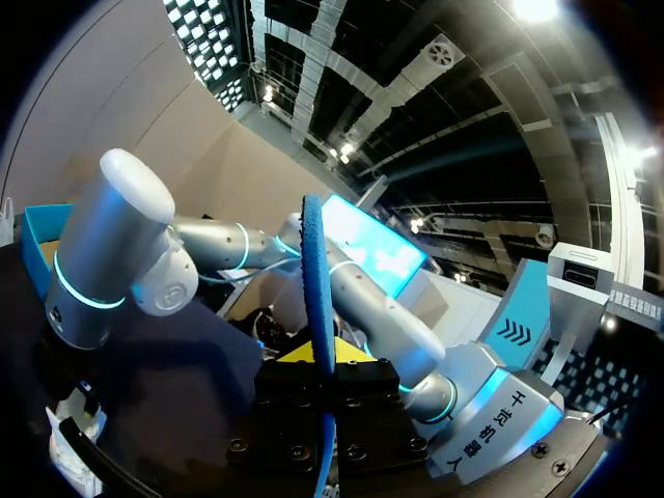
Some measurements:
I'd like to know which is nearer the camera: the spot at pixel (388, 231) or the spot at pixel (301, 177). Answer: It's the spot at pixel (388, 231).
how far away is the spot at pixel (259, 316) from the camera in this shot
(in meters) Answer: Looks like 1.62 meters.
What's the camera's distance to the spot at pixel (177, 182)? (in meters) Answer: Its depth is about 2.01 meters.
